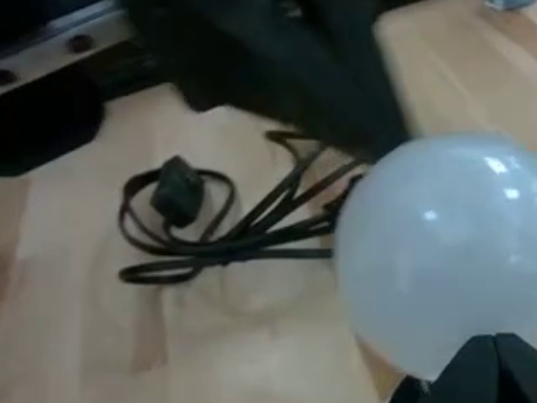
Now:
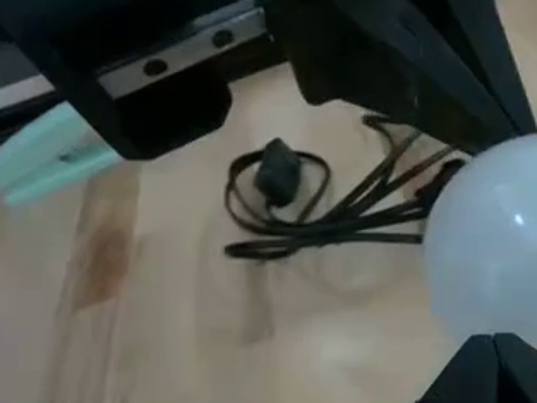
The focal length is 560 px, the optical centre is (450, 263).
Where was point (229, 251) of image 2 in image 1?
[123, 275]
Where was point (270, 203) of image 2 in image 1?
[168, 223]
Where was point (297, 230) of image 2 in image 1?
[199, 249]
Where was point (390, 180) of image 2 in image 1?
[296, 195]
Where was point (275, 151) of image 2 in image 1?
[173, 170]
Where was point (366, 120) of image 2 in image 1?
[271, 136]
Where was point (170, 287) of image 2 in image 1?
[56, 312]
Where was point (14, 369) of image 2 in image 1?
out of view
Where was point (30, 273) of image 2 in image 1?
out of view
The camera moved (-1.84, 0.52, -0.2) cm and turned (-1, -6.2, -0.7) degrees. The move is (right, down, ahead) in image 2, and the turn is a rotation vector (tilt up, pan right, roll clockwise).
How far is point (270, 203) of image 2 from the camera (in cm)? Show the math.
Same point in image 1: (168, 223)
Lens distortion: small
With the camera's turn undone = (168, 223) rotated by (1, 6.2, 0.7) degrees = (241, 212)
Shift in x = 241 - 270 = -29 px
Pixels from centre = 241 - 450 = -209 px
Depth = (focal length · move right - pixels from centre · move ahead) / shift = (560 · (-1.84) - (-209) · (-0.2)) / (-29) = (-1030.4 - 41.8) / (-29) = -1072.2 / (-29) = 37.0 cm
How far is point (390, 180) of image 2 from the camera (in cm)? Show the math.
Same point in image 1: (296, 195)
Lens distortion: small
With the camera's turn undone = (296, 195) rotated by (1, 6.2, 0.7) degrees = (360, 185)
Shift in x = 360 - 390 = -30 px
Pixels from centre = 360 - 450 = -90 px
Depth = (focal length · move right - pixels from centre · move ahead) / shift = (560 · (-1.84) - (-90) · (-0.2)) / (-30) = (-1030.4 - 18) / (-30) = -1048.4 / (-30) = 34.9 cm
